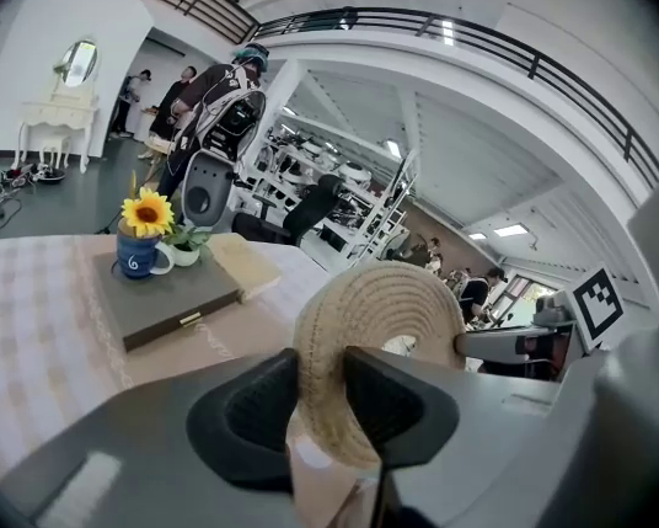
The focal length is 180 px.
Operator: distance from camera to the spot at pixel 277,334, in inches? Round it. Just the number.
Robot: 15
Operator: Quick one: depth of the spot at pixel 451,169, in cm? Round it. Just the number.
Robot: 290
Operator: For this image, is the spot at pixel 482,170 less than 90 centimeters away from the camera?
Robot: no
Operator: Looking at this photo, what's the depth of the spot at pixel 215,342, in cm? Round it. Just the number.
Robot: 29
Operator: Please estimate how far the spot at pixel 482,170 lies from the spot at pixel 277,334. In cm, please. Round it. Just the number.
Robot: 344
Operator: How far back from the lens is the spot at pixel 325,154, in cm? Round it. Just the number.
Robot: 182
